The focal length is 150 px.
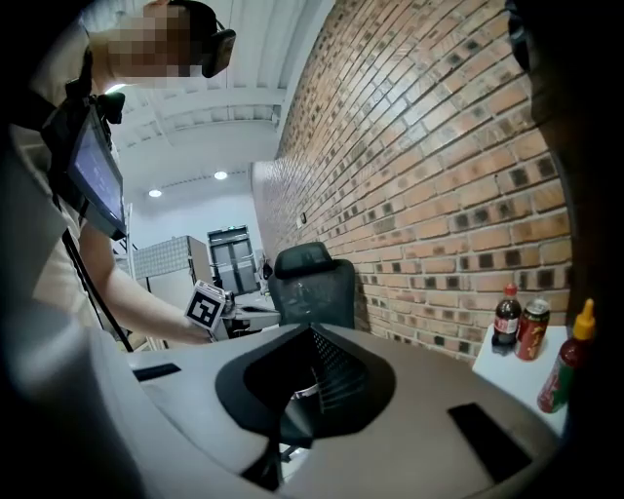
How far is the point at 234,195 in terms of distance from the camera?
5468 mm

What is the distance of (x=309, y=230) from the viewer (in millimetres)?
1255

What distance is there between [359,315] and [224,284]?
18.908 feet

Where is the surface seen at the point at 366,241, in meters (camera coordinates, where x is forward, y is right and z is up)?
(0.678, 0.272, 0.031)

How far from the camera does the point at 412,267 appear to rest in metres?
0.475

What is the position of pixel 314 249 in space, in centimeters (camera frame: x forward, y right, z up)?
(78.3, 2.6, -0.7)

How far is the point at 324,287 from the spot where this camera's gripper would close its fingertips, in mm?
696

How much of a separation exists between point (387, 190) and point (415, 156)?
0.163 m

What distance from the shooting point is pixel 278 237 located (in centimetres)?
254.5

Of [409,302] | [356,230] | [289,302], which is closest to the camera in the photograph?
[409,302]

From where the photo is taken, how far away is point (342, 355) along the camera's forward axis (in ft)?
0.224

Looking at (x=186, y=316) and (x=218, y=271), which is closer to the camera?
(x=186, y=316)

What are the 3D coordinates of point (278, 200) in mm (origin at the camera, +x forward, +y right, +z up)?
(2027, -447, 682)

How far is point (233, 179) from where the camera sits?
5.492 metres

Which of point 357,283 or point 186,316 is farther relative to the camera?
point 357,283

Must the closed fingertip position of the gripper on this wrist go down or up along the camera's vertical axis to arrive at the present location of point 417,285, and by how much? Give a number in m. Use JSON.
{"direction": "down", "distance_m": 0.086}

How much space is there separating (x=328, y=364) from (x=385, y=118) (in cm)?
69.6

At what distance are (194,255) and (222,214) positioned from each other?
393.9 centimetres

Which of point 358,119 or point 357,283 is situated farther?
point 357,283

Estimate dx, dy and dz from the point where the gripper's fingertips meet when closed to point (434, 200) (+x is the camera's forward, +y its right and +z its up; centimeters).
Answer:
(24.9, 38.6, 19.7)

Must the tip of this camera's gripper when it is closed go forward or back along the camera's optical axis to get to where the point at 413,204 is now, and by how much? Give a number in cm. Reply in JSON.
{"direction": "forward", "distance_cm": 31.7}

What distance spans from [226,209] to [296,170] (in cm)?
528.5

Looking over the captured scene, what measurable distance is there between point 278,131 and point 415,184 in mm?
1716

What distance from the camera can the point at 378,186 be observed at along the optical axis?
53.8 centimetres

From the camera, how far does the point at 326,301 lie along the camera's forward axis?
75.5 centimetres

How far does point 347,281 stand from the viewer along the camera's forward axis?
28.91 inches

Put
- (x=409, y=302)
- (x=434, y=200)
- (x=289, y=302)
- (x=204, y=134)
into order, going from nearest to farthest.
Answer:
(x=434, y=200), (x=409, y=302), (x=289, y=302), (x=204, y=134)
